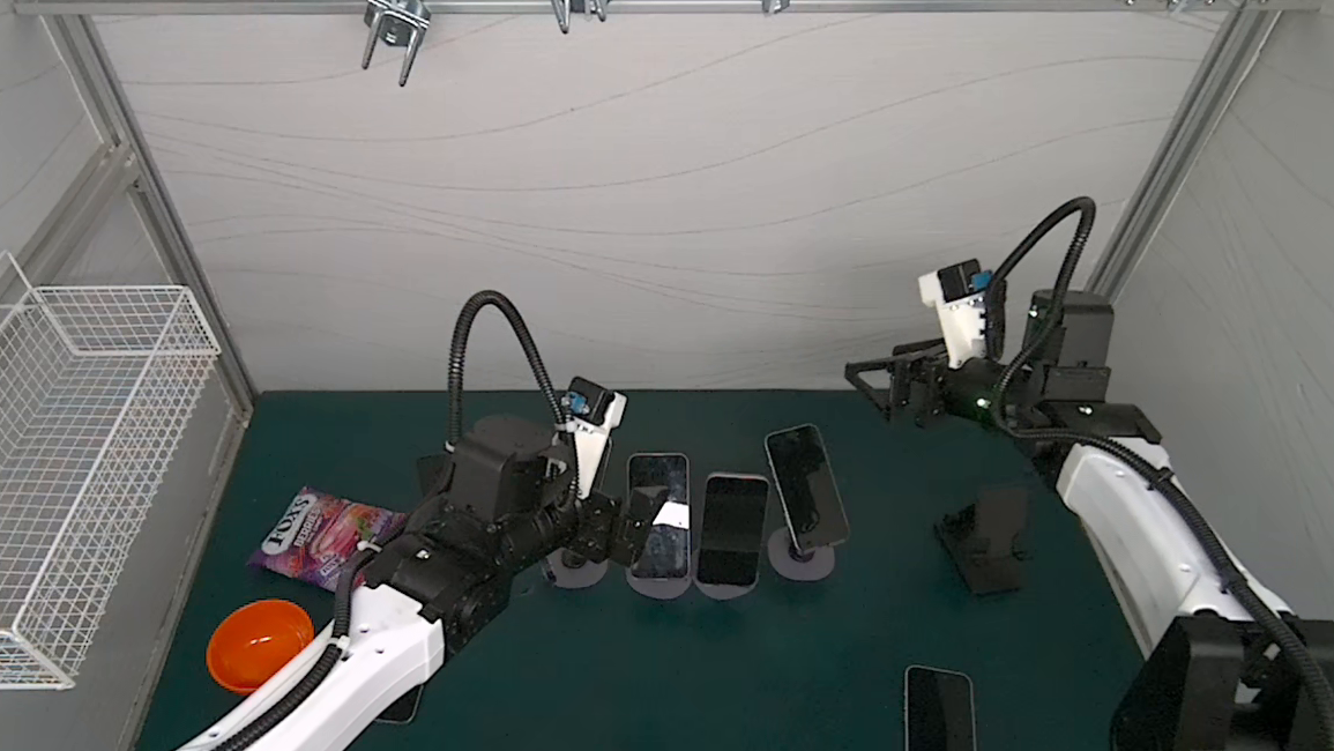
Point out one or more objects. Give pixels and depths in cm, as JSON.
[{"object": "black folding phone stand", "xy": [451, 471], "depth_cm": 59.1}]
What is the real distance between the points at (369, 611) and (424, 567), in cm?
5.2
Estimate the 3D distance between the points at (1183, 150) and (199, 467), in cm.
128.8
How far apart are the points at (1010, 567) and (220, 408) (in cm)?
110.2
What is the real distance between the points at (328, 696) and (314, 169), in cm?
73.0
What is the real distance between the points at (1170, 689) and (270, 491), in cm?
100.1
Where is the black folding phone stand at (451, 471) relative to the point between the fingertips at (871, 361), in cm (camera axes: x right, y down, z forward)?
-37.8, 11.5, -27.9
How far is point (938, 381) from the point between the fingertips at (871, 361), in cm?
10.5
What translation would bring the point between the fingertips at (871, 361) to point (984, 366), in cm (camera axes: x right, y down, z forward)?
7.7, 1.7, -9.0
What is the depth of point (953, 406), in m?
0.780
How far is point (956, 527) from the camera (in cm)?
106.4
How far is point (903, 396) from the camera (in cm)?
78.5
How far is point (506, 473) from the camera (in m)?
0.581
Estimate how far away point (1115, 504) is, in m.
0.590
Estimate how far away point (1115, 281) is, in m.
1.100
